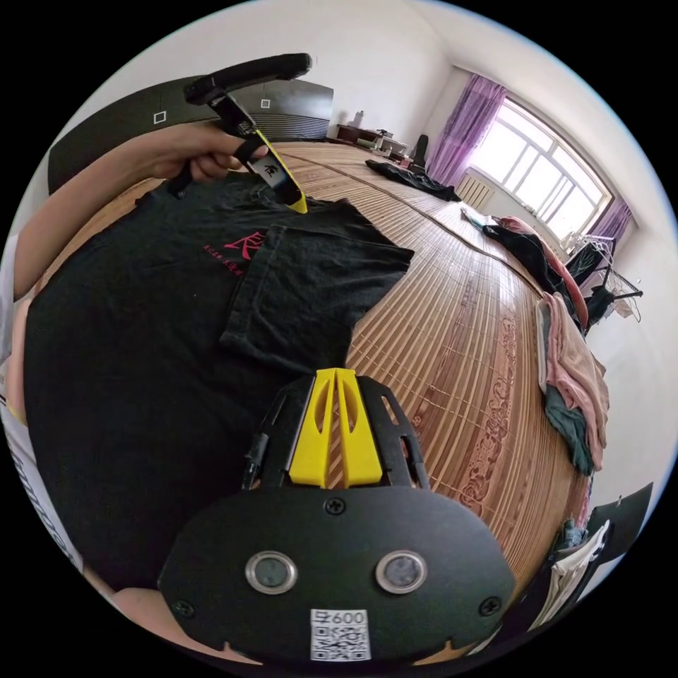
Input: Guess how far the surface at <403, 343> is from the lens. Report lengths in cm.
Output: About 28.1 centimeters.
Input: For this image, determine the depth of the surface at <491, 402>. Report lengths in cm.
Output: 23.2 centimeters, roughly.
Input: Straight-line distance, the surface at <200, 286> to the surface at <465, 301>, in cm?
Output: 49.1 centimeters
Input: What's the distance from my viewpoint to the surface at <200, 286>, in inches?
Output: Approximately 10.0 inches.
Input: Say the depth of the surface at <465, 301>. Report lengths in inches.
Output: It's 14.3 inches away.
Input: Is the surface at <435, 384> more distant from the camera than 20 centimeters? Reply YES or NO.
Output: YES
